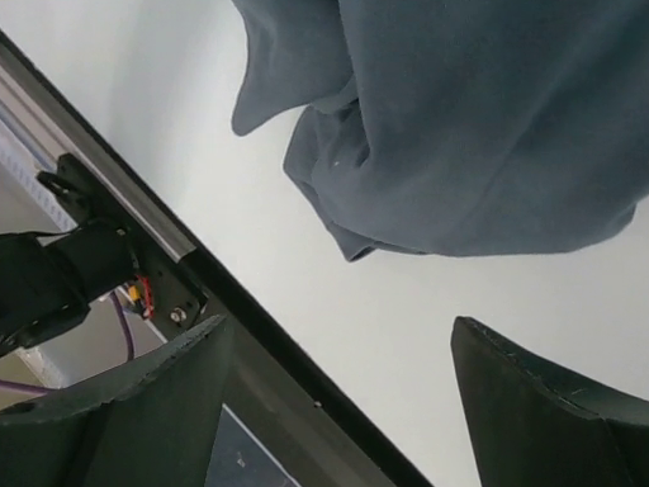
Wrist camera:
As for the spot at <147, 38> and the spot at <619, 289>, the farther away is the spot at <147, 38>.
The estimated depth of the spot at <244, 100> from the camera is 0.218 metres.
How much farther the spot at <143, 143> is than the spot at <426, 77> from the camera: 0.256 metres.
